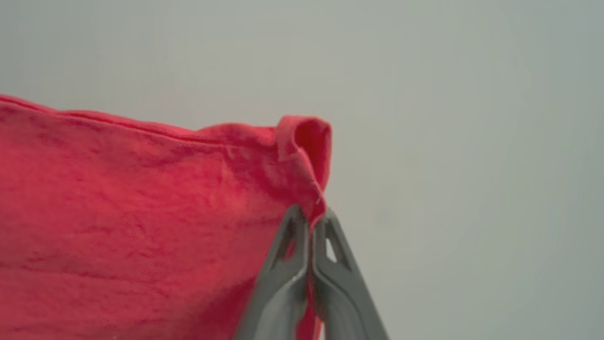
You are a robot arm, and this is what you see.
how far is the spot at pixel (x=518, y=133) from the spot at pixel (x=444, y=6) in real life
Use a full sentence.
The real-world distance between the spot at pixel (x=444, y=6) and the spot at pixel (x=518, y=133) is approximately 11.3 centimeters.

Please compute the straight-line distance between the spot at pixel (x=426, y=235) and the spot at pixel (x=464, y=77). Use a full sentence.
distance from the spot at pixel (x=426, y=235) to the spot at pixel (x=464, y=77) is roughly 12.7 centimeters

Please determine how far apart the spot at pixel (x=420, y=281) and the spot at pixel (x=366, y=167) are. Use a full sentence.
The 3D distance between the spot at pixel (x=420, y=281) and the spot at pixel (x=366, y=167) comes to 10.4 centimeters.

